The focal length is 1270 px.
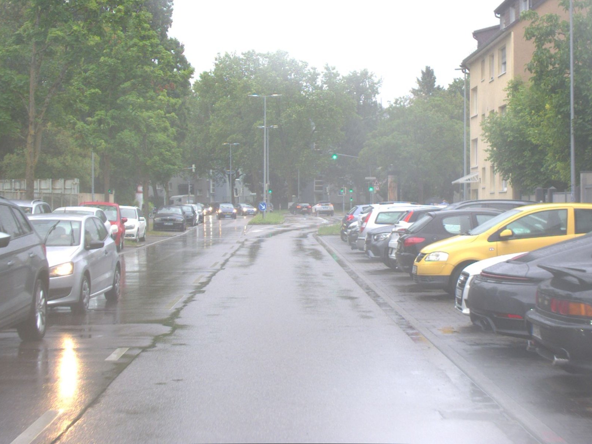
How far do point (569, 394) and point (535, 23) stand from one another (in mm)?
46379

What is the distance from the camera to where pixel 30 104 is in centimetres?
3400

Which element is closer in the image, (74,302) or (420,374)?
(420,374)

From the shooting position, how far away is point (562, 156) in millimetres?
45286

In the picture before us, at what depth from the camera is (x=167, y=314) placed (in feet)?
57.5

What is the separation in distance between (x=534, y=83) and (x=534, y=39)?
3.61 meters

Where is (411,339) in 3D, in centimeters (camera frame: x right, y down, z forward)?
(131, 132, 1440)

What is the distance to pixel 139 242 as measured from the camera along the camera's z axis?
4525 cm

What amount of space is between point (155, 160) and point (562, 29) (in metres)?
22.6

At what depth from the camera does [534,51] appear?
54.8 metres

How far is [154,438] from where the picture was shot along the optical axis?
8263mm

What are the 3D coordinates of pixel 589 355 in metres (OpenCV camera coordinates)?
(2.29, 1.03, 9.88)

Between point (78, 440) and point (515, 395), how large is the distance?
3.77 m

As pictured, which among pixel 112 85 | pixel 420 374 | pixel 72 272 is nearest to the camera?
pixel 420 374

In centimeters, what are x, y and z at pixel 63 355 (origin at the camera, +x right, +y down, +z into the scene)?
(-318, 181, 1733)

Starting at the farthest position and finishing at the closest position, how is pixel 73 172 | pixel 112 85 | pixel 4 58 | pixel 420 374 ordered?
pixel 73 172
pixel 112 85
pixel 4 58
pixel 420 374

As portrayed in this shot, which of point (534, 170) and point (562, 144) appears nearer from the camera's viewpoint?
point (562, 144)

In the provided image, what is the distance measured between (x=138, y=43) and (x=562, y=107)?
15388mm

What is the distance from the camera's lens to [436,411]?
9521mm

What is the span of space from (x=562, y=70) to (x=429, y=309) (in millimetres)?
27744

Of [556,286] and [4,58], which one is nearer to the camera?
[556,286]

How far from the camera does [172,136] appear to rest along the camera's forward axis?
5944 cm

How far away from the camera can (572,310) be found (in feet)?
33.2
